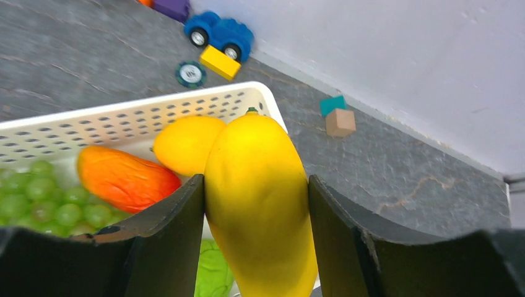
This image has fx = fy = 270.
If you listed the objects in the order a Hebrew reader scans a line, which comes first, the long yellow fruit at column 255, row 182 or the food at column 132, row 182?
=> the long yellow fruit
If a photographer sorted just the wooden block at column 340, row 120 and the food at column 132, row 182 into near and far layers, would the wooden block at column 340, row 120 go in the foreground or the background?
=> the background
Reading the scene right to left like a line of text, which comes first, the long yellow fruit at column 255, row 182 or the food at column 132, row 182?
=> the long yellow fruit
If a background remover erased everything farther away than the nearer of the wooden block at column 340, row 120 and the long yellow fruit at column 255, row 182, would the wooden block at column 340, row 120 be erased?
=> yes
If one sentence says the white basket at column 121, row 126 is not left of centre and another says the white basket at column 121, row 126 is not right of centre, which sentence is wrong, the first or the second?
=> the first
